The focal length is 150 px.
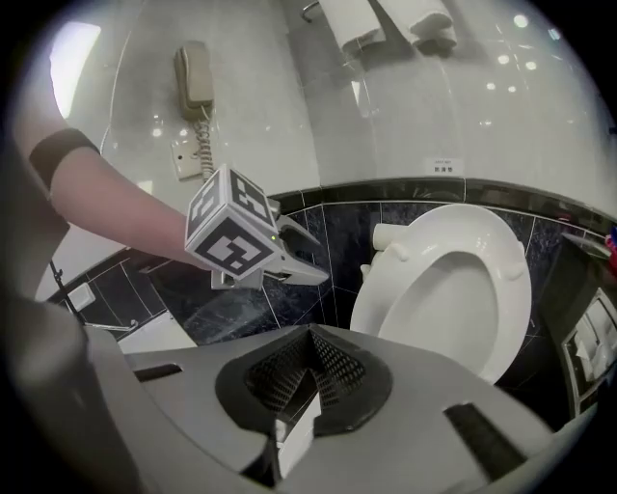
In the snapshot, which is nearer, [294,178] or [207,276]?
[207,276]

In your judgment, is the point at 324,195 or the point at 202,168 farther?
the point at 324,195

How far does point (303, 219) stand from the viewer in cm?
49.8

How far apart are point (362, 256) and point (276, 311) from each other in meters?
0.370

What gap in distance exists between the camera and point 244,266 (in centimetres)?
14.0

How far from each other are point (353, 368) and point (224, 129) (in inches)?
17.78

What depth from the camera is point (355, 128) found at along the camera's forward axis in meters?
0.364

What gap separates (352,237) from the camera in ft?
1.772

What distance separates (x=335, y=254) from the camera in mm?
627

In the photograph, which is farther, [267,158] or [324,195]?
[324,195]

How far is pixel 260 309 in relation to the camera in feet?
1.340

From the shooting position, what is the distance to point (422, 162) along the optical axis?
0.295 meters

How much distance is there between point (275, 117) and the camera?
346mm

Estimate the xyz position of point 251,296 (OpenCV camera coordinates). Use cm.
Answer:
(-16.3, 13.6, 38.0)

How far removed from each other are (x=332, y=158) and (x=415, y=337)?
56.7cm

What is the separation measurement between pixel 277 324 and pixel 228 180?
1.581 ft

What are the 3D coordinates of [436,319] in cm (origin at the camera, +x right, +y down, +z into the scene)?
(24.8, 14.1, 21.4)

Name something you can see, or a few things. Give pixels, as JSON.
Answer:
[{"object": "seat", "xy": [463, 281]}]
